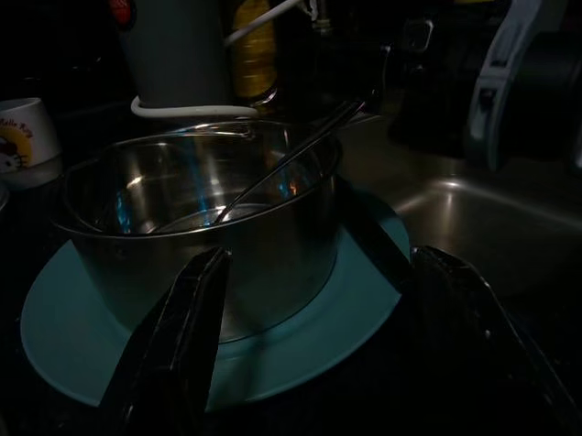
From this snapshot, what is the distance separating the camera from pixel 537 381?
0.061 metres

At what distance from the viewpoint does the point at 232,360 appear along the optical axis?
162mm

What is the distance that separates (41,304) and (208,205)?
0.362 ft

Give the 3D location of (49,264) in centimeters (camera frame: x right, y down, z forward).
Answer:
(-14.8, 2.8, 22.6)

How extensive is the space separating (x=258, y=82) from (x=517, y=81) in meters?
0.453

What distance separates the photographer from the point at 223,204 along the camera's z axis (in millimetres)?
256

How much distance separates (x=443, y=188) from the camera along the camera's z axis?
67.9 cm

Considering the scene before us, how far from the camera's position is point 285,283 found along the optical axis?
17.5 centimetres

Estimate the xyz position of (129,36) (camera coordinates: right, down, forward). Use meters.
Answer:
(-0.173, -0.195, 0.394)

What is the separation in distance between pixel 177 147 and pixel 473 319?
8.14 inches

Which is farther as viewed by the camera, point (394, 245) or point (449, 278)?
point (394, 245)

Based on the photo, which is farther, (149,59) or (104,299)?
(149,59)

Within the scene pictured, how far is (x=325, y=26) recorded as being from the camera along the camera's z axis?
545mm

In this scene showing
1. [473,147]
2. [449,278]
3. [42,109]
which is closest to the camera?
[449,278]

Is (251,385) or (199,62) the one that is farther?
(199,62)

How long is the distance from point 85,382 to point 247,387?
0.067m

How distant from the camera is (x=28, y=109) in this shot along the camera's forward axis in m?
0.374

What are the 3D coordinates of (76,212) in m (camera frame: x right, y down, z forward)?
(-0.106, -0.002, 0.183)

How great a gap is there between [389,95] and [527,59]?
50mm

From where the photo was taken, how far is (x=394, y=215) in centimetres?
22.0

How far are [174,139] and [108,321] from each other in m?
0.115

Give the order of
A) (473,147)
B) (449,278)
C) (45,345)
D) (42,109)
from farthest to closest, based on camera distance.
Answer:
(42,109), (45,345), (473,147), (449,278)

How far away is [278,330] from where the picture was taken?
0.581 ft
